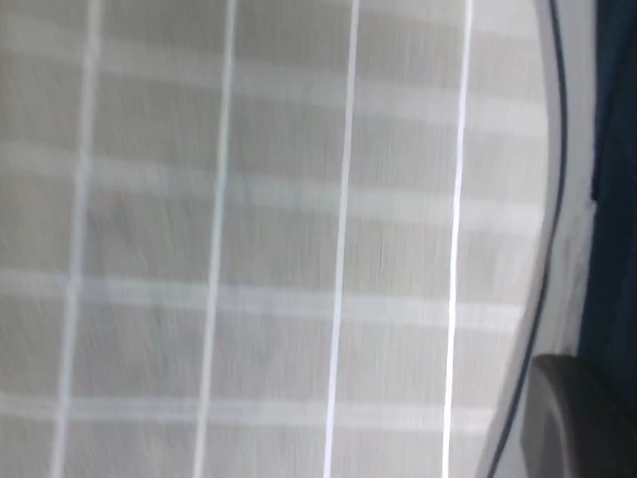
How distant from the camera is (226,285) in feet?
0.789

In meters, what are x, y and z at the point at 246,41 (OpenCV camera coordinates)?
(-0.027, -0.073, 0.246)

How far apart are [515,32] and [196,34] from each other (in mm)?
128

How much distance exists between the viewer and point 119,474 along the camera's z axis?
229mm

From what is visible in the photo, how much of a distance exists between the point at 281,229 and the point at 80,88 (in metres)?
0.086

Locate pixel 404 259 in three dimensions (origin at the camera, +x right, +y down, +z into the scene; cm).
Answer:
(3.4, 0.8, 25.6)

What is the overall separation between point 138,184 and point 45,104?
0.041 m

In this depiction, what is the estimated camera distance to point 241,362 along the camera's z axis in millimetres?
240

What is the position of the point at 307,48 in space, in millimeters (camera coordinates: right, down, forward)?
(-4, -72, 251)

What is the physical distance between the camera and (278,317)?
0.801 feet

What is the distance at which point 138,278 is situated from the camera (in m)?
0.234

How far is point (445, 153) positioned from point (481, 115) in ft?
0.073

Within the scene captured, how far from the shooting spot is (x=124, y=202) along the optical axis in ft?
0.767

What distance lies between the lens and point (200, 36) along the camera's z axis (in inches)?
9.52

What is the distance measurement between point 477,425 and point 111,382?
0.460 feet

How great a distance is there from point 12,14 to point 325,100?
0.369 feet

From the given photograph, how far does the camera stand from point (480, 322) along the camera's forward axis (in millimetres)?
261

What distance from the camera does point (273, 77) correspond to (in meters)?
0.247
